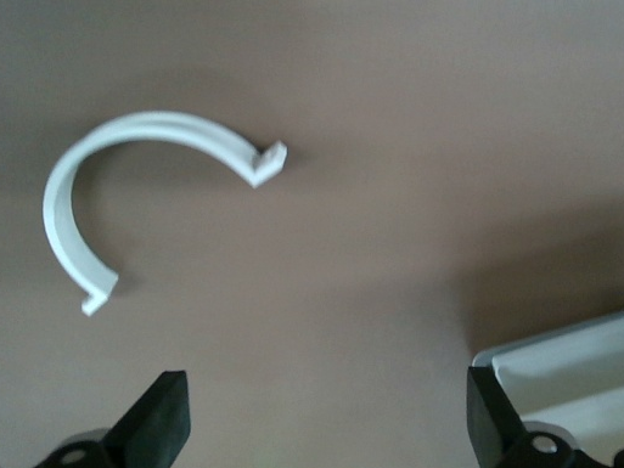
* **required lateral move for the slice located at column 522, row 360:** no slice visible
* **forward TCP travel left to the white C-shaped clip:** 146 mm
